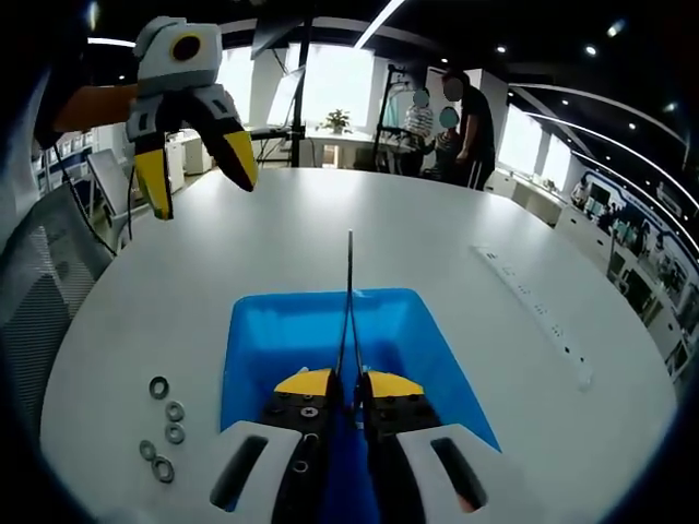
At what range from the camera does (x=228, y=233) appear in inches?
11.61

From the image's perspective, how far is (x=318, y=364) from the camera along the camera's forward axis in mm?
155

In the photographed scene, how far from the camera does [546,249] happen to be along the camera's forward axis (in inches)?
16.65

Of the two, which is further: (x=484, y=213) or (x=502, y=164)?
(x=502, y=164)

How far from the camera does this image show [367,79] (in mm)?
2971

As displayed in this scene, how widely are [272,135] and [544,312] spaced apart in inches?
34.04

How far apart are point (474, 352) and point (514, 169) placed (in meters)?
5.32

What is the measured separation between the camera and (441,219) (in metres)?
0.43

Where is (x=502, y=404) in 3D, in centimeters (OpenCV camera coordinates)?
(12.4, 11.2, 13.3)

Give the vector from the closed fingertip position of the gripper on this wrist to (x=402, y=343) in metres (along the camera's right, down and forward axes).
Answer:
(0.034, -0.005, 0.037)

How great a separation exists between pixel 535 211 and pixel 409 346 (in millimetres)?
3365

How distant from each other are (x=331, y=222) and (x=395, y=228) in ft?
0.34

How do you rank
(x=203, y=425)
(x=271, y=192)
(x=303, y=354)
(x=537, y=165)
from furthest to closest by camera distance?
(x=537, y=165) > (x=271, y=192) > (x=303, y=354) > (x=203, y=425)

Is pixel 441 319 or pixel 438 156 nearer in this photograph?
pixel 441 319

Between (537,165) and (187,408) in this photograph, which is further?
(537,165)

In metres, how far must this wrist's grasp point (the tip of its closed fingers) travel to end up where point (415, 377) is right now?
0.05

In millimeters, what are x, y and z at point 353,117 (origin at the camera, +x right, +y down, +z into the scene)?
(36, -2536, 3314)

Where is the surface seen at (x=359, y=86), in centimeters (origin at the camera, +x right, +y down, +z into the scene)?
(14.7, -306.0, 303.4)

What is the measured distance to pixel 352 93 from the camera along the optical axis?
10.084ft

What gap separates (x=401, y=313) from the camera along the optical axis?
0.16m

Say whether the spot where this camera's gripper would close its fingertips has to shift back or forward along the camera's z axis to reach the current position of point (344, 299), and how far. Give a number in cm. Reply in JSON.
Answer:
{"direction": "forward", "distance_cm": 2.4}

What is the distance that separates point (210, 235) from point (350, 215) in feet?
0.74

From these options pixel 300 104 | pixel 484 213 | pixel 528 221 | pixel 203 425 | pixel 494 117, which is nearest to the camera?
pixel 203 425

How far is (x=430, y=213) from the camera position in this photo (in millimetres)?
454

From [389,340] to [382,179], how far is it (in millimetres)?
558

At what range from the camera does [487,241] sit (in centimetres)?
38.2

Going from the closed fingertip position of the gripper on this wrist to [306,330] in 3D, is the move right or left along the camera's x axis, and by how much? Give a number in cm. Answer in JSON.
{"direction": "left", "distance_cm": 3.5}
